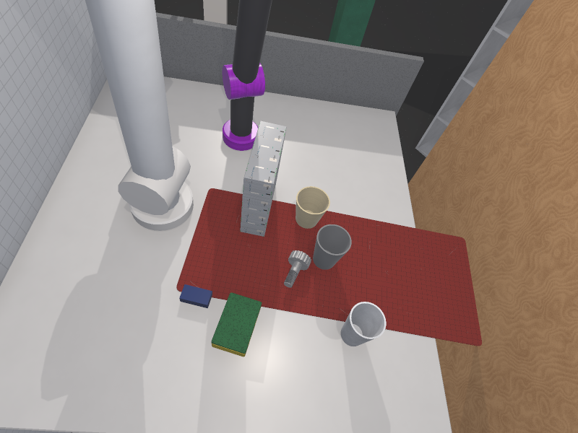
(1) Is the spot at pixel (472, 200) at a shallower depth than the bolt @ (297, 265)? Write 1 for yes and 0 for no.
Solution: 0
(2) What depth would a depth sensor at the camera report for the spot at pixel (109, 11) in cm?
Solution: 42.8
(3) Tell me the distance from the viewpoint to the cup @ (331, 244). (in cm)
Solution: 81.7
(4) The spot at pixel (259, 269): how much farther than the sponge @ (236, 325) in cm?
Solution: 10.6
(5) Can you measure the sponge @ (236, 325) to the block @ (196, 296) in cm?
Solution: 10.3
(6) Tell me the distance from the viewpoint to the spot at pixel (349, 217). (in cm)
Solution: 90.4
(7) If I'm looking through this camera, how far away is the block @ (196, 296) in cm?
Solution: 71.9
